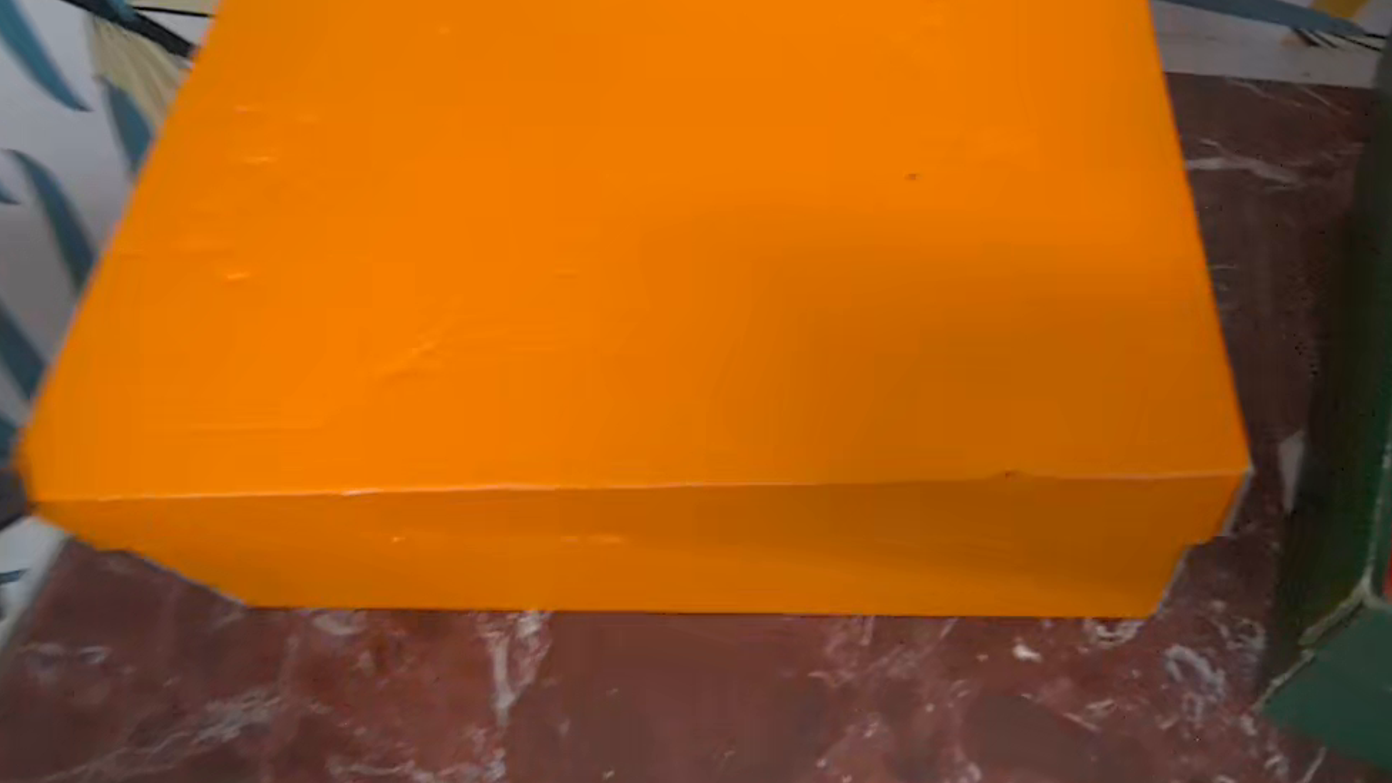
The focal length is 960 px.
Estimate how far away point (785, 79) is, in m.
0.29
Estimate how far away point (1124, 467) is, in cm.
21.0
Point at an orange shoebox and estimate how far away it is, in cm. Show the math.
Location: (656, 257)
Endpoints: (46, 385), (1181, 169)
Apparent span = √((1181 - 46)² + (385 - 169)²) = 1155 px
Real span ≈ 33.6 cm
Depth = focal length · real span / apparent span = 960 · 33.6 / 1155 = 27.9 cm
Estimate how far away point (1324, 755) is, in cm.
27.4
